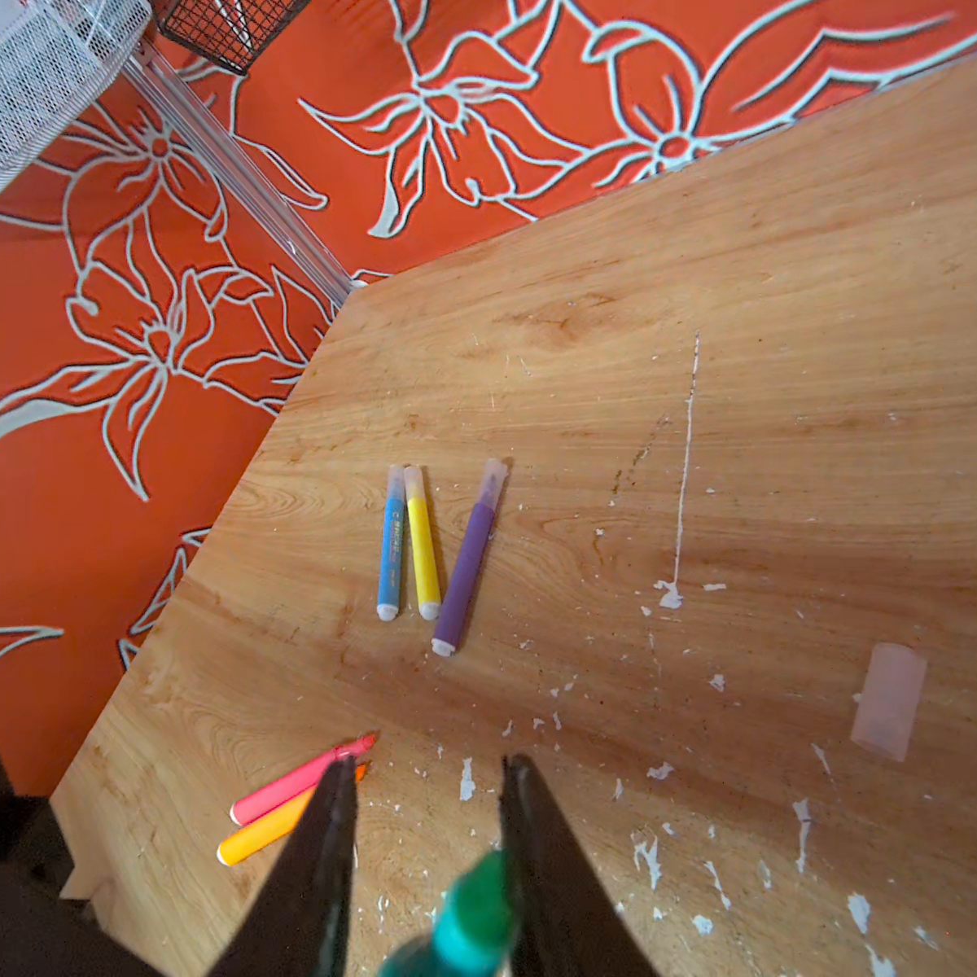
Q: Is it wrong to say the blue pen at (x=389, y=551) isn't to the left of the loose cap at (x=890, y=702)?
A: Yes
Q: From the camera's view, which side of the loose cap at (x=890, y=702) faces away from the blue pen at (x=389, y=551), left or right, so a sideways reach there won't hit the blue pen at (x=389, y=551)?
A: Right
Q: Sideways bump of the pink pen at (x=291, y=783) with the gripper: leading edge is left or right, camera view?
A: Left
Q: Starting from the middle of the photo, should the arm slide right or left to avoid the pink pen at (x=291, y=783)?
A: Right
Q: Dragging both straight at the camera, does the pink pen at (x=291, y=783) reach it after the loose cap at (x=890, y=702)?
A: Yes
